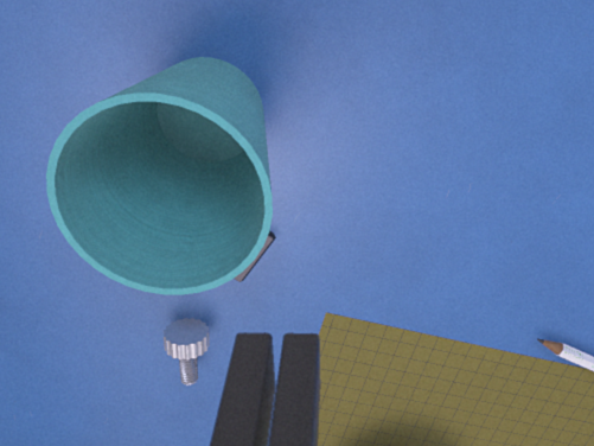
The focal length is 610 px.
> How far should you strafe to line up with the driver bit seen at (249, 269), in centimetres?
left 4.4 cm
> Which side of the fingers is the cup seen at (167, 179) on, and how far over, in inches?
left 3.1 in
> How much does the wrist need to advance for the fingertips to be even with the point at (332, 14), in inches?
8.9 in
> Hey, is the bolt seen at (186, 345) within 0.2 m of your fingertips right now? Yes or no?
no
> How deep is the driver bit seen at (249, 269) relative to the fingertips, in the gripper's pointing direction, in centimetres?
21.3 cm
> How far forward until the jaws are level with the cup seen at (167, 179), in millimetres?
187 mm
